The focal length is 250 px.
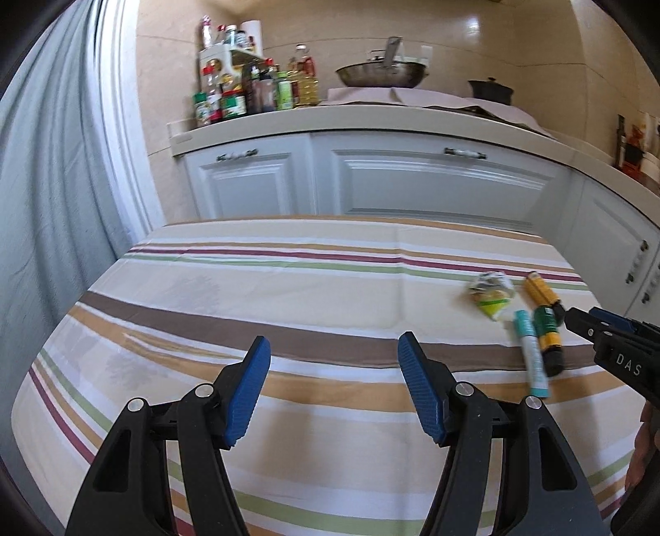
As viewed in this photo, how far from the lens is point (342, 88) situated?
2.084ft

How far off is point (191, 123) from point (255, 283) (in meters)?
0.722

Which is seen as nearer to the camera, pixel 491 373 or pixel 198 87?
pixel 491 373

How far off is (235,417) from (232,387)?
0.012 metres

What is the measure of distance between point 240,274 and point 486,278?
0.271m

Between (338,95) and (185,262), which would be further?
(338,95)

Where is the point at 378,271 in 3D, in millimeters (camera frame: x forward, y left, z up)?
(277, -49, 6)

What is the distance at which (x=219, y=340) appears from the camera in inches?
8.09

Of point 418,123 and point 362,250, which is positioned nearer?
point 362,250

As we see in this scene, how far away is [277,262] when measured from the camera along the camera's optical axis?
301 mm

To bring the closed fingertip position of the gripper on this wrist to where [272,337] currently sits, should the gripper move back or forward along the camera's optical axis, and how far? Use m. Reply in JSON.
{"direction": "forward", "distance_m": 0.077}

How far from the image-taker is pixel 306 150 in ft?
1.908

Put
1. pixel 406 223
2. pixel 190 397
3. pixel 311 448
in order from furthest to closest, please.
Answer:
1. pixel 406 223
2. pixel 311 448
3. pixel 190 397

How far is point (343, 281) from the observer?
266mm

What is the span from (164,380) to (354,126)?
0.606m

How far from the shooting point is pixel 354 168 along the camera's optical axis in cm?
61.1

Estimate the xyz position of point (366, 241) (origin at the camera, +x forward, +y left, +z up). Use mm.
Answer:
(330, -44, 46)

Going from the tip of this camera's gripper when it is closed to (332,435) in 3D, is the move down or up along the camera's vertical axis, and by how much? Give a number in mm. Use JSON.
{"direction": "down", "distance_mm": 67}

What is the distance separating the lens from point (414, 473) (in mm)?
113

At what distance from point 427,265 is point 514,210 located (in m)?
0.573

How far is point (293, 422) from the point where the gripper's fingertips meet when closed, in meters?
0.070

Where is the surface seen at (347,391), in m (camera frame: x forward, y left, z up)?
(0.166, -0.010, -0.081)

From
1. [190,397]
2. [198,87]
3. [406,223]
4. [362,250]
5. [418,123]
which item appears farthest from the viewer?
[198,87]

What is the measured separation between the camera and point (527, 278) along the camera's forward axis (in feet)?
0.752

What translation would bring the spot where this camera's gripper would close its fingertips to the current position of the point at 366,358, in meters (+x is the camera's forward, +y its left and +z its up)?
(0.057, -0.025, -0.029)

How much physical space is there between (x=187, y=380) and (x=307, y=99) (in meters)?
0.935

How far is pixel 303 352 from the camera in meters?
0.195
